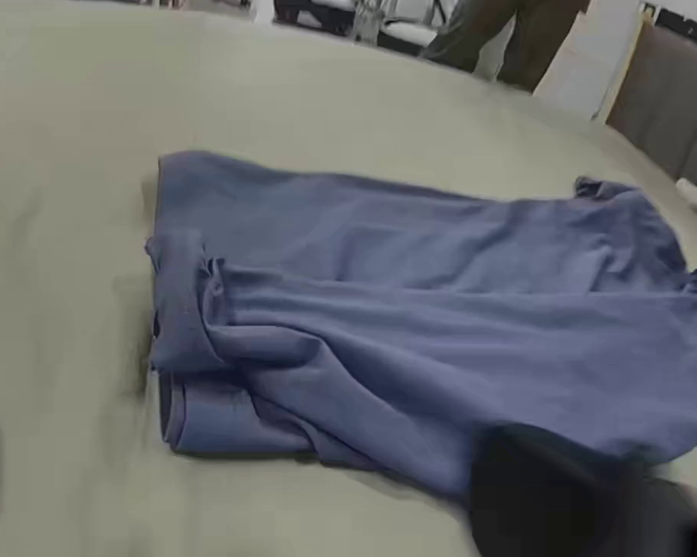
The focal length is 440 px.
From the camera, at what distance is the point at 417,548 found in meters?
0.17

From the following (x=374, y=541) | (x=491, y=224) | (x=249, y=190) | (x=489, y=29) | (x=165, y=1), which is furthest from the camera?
(x=165, y=1)

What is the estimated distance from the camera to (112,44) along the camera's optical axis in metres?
0.49

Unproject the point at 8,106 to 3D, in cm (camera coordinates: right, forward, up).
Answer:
(-30.9, 29.4, 15.7)

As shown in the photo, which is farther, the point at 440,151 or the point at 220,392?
the point at 440,151

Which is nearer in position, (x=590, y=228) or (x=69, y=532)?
(x=69, y=532)

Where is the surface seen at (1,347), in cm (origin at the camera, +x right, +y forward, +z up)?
(-15.3, 15.3, -3.8)

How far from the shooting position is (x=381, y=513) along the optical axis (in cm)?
17.2

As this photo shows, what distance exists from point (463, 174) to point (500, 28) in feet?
3.60

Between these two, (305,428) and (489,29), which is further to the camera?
(489,29)

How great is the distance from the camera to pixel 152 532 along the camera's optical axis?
13.2 cm

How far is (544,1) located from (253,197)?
134.0 cm

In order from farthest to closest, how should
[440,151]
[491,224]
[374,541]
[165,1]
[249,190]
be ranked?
1. [165,1]
2. [440,151]
3. [491,224]
4. [249,190]
5. [374,541]

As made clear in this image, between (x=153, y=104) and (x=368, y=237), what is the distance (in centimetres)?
25.5

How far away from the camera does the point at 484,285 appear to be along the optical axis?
0.31 meters

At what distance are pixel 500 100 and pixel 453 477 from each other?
86.7 centimetres

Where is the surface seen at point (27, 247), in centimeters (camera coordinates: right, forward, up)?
(-17.8, 19.7, 1.3)

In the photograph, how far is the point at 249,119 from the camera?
40.8 centimetres

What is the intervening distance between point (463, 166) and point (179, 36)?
48.8 centimetres

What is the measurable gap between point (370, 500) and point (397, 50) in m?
3.05

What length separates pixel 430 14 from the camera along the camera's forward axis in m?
3.03

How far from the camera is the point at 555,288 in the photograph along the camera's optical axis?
339 millimetres

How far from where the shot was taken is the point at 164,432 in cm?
16.0
